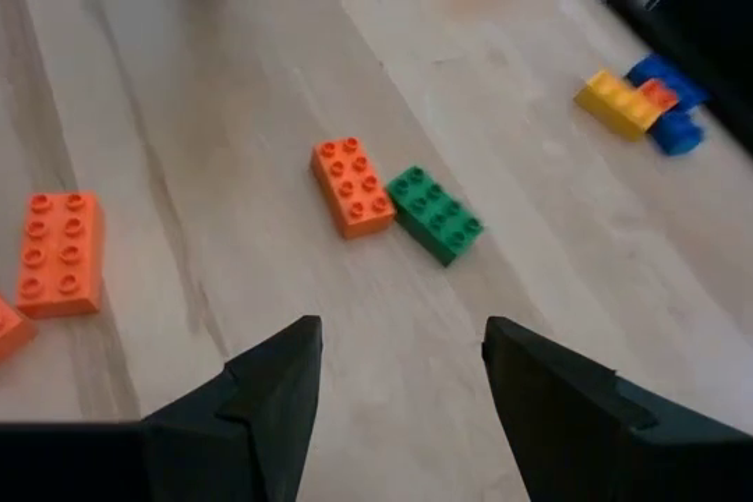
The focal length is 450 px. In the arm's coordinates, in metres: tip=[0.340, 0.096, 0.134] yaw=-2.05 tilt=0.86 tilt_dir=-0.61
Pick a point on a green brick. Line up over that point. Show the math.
Green brick: pixel (435, 214)
Where the gripper would land: (344, 417)
Error right in the picture ≈ 0.053 m
Error up in the picture ≈ 0.119 m
Picture right, in the arm's axes = (cos(yaw), sin(yaw)) = (cos(-2.05), sin(-2.05)) = (-0.461, -0.887)
Picture up, in the arm's axes = (-sin(yaw), cos(yaw)) = (0.887, -0.461)
Move = error right · picture right + error up · picture up = 0.053 · (-0.461, -0.887) + 0.119 · (0.887, -0.461) = (0.081, -0.102) m
New position = tip + move = (0.340, 0.096) + (0.081, -0.102) = (0.421, -0.006) m
Distance to move = √(0.081² + (-0.102)²) = 0.130 m
Lined up to begin with (within 0.02 m)? 0.130 ≥ 0.02, so no
